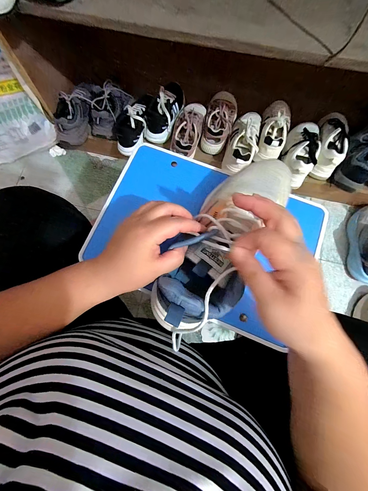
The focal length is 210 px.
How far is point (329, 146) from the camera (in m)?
0.66
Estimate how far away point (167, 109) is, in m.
0.69
